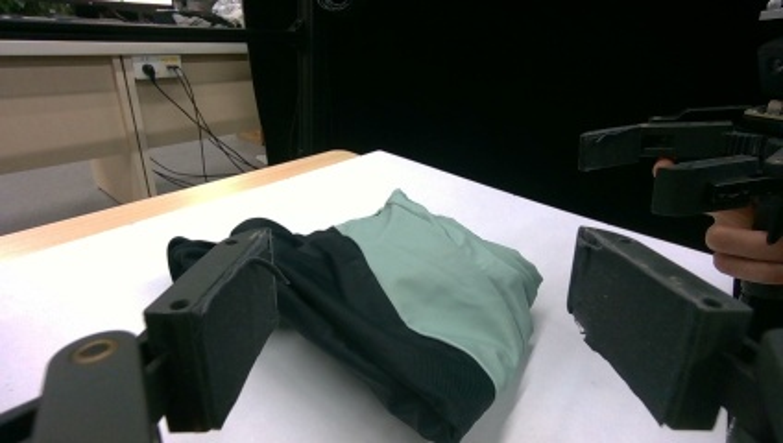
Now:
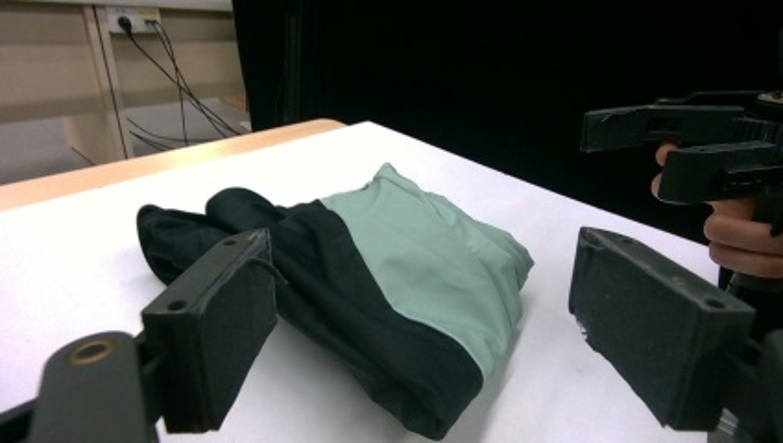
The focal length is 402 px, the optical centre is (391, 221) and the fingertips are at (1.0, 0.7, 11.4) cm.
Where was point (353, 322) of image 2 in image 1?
[369, 337]
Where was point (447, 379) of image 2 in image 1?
[460, 389]
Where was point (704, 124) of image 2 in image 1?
[696, 140]
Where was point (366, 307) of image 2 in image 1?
[382, 324]
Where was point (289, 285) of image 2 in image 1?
[306, 304]
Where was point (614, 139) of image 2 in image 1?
[610, 157]
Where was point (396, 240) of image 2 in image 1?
[408, 261]
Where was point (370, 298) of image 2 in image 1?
[385, 316]
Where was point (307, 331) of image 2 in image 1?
[326, 348]
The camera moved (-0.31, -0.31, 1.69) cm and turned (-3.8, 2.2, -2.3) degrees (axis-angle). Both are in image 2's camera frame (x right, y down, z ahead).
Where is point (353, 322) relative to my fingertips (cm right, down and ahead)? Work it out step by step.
In image 1: (369, 337)
Lens distortion: small
With the camera's turn undone = (369, 337) rotated by (3.8, -2.2, 2.3) degrees = (350, 308)
Shift in y = 308 − 322 = -14 px
Pixels from centre = 308 − 221 = 87 px
Depth = (focal length × move down − pixels from centre × move ahead) ÷ shift = (402 × (-0.31) − 87 × 1.69) ÷ (-14) = (-124.62 − 147.03) ÷ (-14) = -271.65 ÷ (-14) = 19.4 cm
Right of the camera = (x − centre x) × depth ÷ focal length = (353 − 391) × 19.4 ÷ 402 = -1.8 cm
Down from the camera = (y − centre y) × depth ÷ focal length = (322 − 221) × 19.4 ÷ 402 = 4.9 cm
From the fingertips = (right, down, depth) − fingertips = (-1.8, 4.9, 19.4) − (1.0, 0.7, 11.4) = (-2.8, 4.2, 8.0) cm
Between the fingers? no
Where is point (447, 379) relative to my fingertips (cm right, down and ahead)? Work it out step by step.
In image 1: (460, 389)
Lens distortion: small
With the camera's turn undone = (460, 389) rotated by (3.8, -2.2, 2.3) degrees = (437, 360)
Shift in y = 360 − 379 = -19 px
Pixels from centre = 360 − 221 = 139 px
Depth = (focal length × move down − pixels from centre × move ahead) ÷ shift = (402 × (-0.31) − 139 × 1.69) ÷ (-19) = (-124.62 − 234.91) ÷ (-19) = -359.53 ÷ (-19) = 18.9 cm
Right of the camera = (x − centre x) × depth ÷ focal length = (447 − 391) × 18.9 ÷ 402 = 2.6 cm
Down from the camera = (y − centre y) × depth ÷ focal length = (379 − 221) × 18.9 ÷ 402 = 7.4 cm
From the fingertips = (right, down, depth) − fingertips = (2.6, 7.4, 18.9) − (1.0, 0.7, 11.4) = (1.6, 6.7, 7.5) cm
Between the fingers? no
